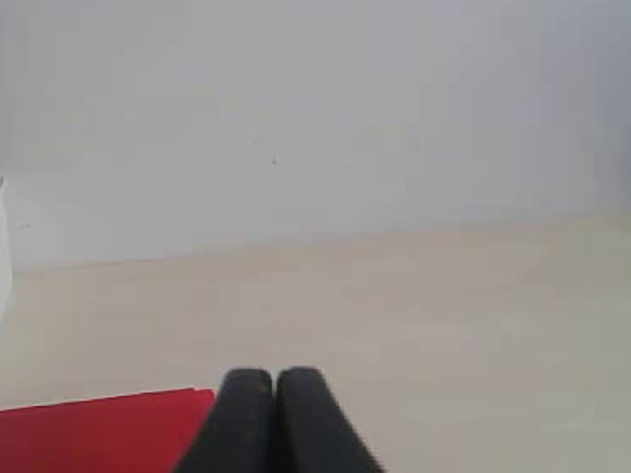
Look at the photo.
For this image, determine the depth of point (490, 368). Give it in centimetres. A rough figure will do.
roughly 56 cm
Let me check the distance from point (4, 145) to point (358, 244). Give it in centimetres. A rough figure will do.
roughly 31 cm
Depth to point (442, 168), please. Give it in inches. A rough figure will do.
roughly 29 in
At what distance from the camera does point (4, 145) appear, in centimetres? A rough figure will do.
roughly 65 cm
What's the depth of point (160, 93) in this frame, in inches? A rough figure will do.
roughly 26 in
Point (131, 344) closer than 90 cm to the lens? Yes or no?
yes
